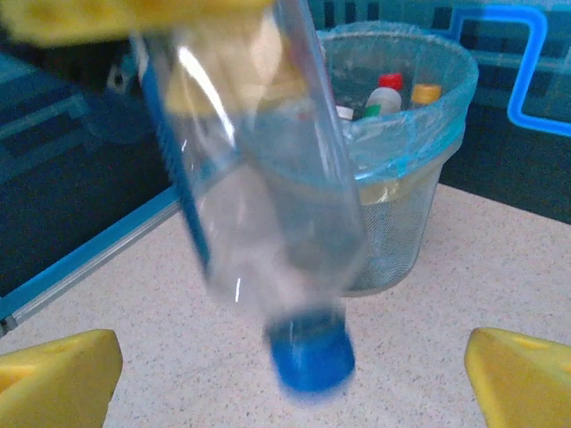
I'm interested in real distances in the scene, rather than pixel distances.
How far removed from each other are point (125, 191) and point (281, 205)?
0.69 m

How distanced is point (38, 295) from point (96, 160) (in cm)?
26.0

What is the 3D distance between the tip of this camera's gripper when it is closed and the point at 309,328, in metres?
0.03

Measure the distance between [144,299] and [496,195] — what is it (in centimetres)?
60.5

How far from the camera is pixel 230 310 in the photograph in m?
0.51

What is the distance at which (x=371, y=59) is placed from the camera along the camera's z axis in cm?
48.2

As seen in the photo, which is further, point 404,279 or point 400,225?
point 404,279

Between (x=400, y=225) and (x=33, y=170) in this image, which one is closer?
(x=400, y=225)

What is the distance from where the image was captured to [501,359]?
78 mm

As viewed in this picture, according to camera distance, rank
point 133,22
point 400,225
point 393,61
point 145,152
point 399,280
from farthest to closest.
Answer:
1. point 145,152
2. point 399,280
3. point 393,61
4. point 400,225
5. point 133,22

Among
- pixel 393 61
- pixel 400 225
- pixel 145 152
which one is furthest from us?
pixel 145 152

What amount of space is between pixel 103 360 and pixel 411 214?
374 mm

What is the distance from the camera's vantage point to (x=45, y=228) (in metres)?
0.62

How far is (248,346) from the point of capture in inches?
18.27

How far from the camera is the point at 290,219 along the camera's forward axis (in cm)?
11.0

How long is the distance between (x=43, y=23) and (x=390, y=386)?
0.44 m

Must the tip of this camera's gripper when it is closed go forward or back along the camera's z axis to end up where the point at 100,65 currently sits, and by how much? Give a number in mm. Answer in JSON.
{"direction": "forward", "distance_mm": 38}

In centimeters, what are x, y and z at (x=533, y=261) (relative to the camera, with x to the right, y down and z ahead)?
(35.6, 6.4, 49.9)

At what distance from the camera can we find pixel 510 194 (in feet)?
1.88

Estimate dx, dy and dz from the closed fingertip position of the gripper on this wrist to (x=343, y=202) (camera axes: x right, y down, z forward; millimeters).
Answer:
(18, -40, 24)

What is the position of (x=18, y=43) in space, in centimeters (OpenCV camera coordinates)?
(-7.9, -5.2, 10.2)

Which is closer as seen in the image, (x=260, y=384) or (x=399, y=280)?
(x=260, y=384)

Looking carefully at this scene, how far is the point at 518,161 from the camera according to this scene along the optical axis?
53.7cm

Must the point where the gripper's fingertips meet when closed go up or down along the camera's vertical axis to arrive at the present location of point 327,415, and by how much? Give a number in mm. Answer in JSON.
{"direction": "down", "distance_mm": 187}

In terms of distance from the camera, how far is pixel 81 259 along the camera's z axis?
66.1cm

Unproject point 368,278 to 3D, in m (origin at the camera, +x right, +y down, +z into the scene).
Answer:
(0.110, 0.083, 0.473)

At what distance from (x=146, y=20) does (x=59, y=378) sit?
0.08 metres
